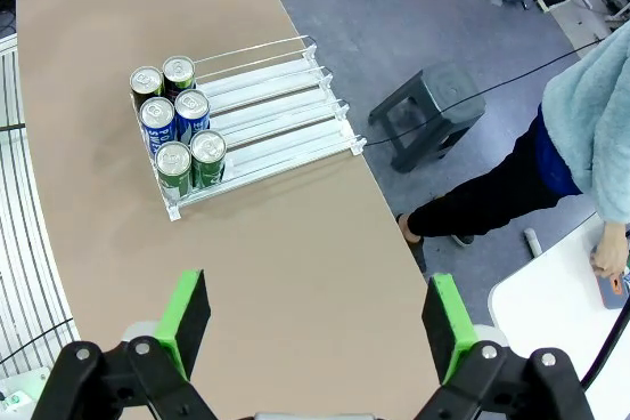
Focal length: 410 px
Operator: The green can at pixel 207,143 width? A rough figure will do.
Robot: ~5 cm.
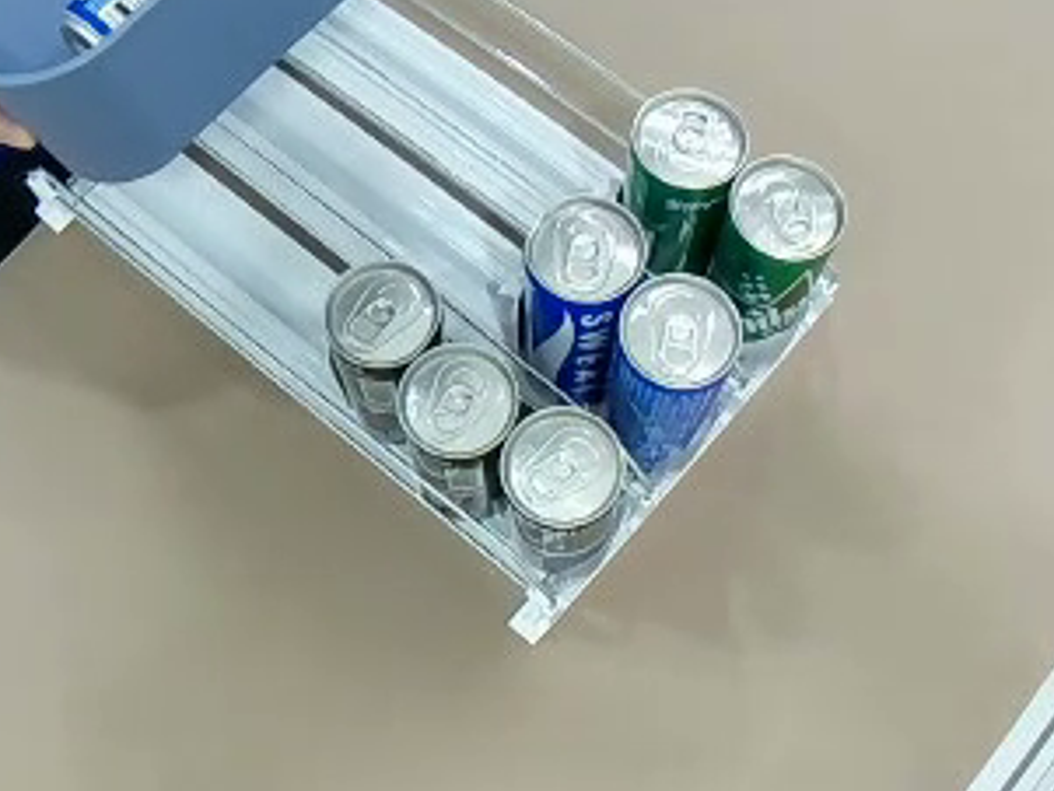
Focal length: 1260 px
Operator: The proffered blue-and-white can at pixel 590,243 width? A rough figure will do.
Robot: ~4 cm.
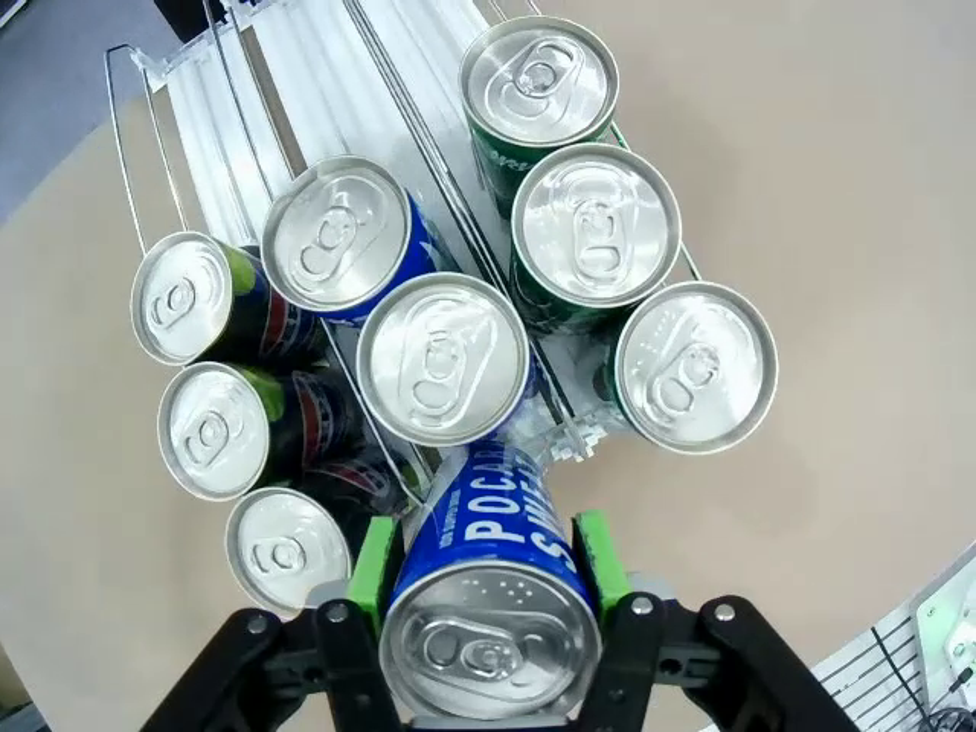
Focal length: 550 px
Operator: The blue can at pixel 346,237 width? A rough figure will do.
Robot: ~5 cm.
